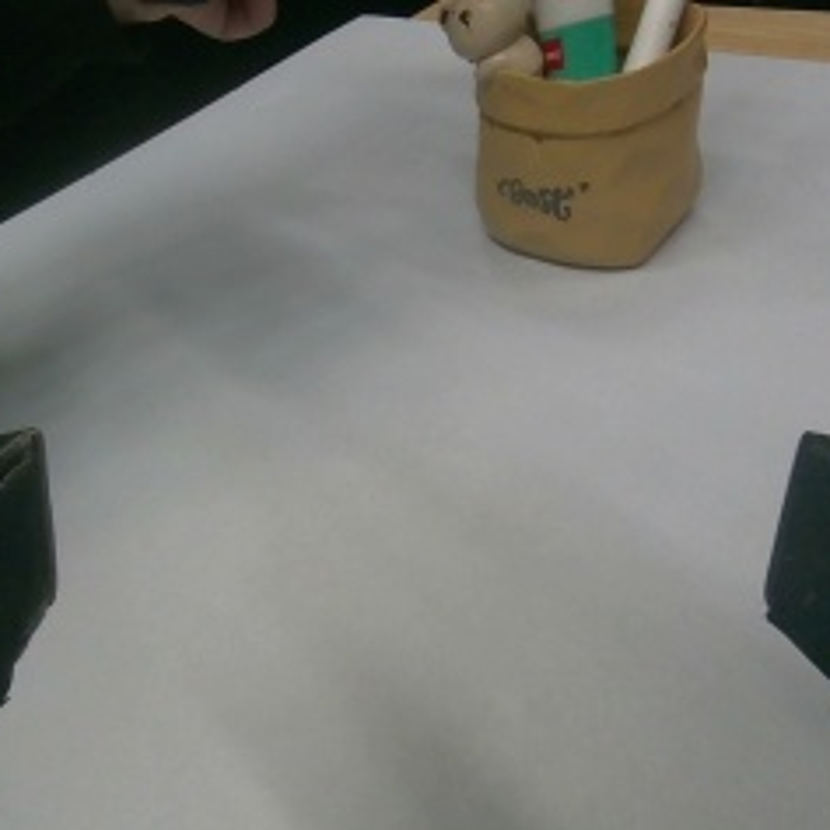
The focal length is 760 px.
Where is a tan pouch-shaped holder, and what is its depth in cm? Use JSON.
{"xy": [586, 145], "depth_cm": 25.7}
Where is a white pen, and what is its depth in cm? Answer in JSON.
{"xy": [649, 43], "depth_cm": 24.9}
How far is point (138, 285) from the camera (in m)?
0.39
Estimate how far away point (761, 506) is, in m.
0.20
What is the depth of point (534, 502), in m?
0.23
